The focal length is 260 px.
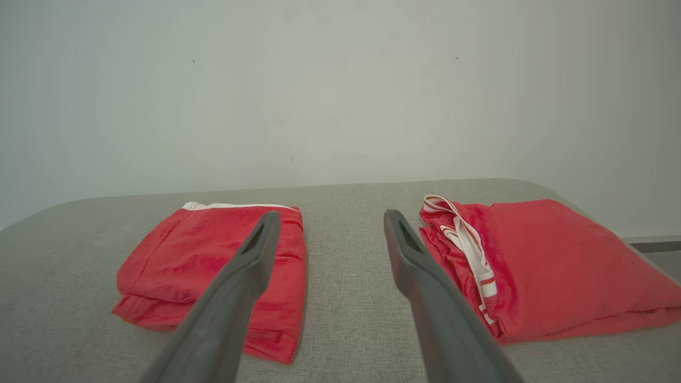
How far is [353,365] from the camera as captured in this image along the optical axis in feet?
0.650

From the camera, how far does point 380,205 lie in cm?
39.3

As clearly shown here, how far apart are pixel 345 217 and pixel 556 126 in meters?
0.579

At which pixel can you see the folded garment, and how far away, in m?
(185, 256), 0.245 m

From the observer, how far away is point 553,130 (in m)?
0.589

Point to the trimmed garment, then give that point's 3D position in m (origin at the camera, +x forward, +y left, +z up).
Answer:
[554,261], at (0.236, -0.200, -0.047)

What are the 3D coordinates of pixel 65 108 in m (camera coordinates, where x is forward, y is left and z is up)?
(0.631, 0.705, 0.263)

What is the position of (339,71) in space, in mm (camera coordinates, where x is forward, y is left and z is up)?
(562, 2, 304)

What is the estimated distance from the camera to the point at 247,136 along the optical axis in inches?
25.21

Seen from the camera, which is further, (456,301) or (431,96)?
(431,96)

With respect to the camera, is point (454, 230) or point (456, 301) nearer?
point (456, 301)

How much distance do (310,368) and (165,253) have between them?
171mm

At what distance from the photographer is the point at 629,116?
56.1 cm

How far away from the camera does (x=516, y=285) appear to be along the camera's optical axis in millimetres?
213

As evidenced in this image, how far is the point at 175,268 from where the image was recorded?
23.1 centimetres

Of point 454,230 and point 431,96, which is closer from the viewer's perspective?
point 454,230

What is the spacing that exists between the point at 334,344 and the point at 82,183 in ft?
3.045

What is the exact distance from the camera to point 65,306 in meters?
0.264

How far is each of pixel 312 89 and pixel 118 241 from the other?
46.2 cm
